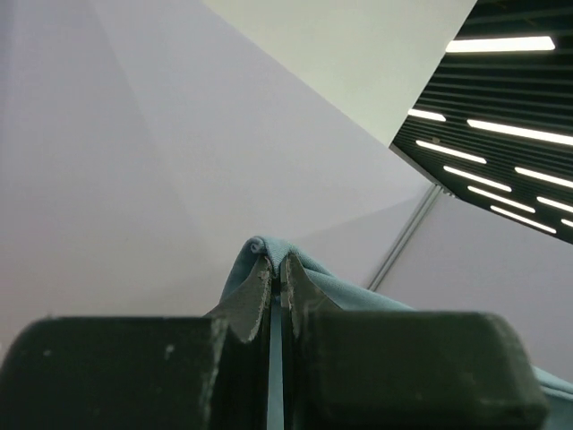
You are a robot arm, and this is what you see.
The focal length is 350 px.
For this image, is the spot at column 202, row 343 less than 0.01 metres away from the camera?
nope

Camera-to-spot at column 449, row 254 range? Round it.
1.10 metres

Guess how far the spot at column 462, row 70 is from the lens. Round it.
2.81 metres

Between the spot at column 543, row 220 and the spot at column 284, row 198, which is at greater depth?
the spot at column 543, row 220

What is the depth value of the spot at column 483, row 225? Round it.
1.06 metres

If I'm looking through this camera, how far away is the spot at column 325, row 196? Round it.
1.02 metres

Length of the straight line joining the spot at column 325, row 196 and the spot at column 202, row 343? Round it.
1.00 metres

